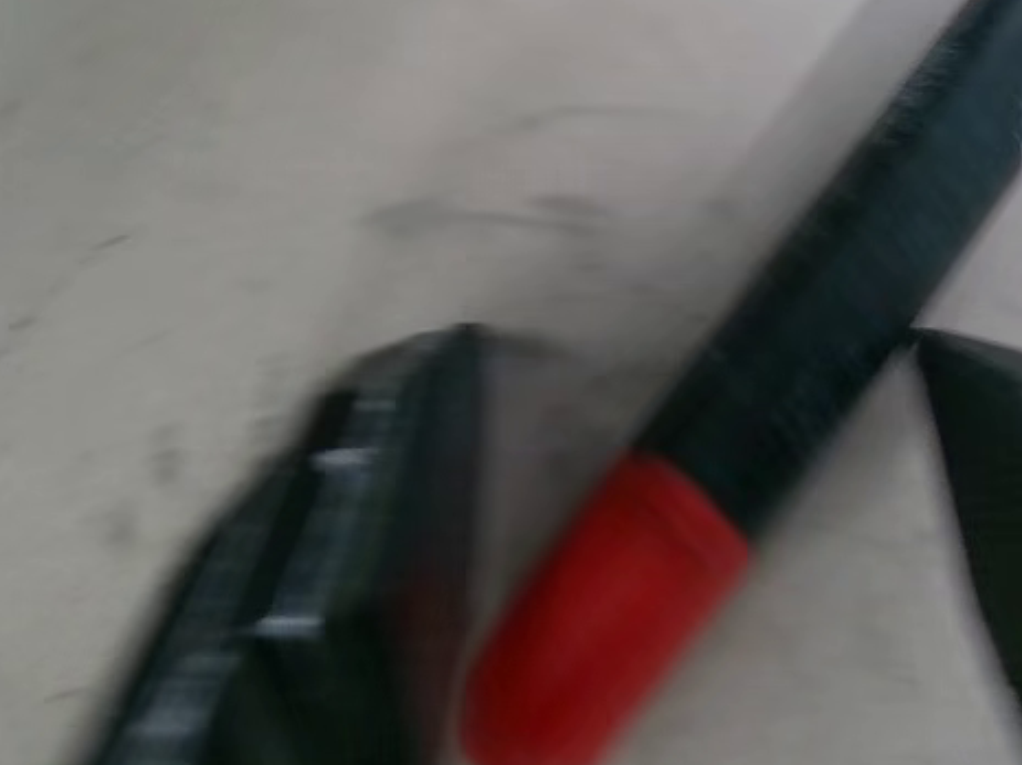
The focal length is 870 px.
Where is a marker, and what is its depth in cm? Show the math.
Pixel: (653, 555)
Endpoints: (745, 295), (865, 384)
Apparent size = sqrt((865 - 745)^2 + (384 - 295)^2) = 149 px
Real size: about 1.6 cm
Distance = focal length * real size / apparent size = 870 * 1.6 / 149 = 9.3 cm
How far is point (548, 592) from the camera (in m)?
0.087
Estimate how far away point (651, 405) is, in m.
0.100
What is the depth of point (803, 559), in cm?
9.7
